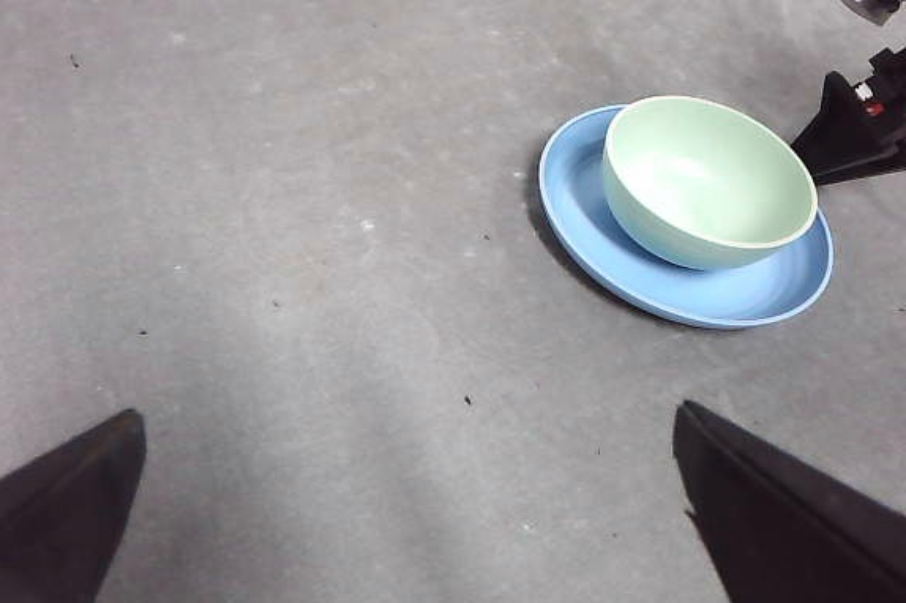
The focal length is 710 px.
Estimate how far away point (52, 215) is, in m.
0.43
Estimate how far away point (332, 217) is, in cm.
46.3
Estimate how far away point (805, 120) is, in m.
0.60
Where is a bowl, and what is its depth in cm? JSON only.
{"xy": [709, 180], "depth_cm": 51.9}
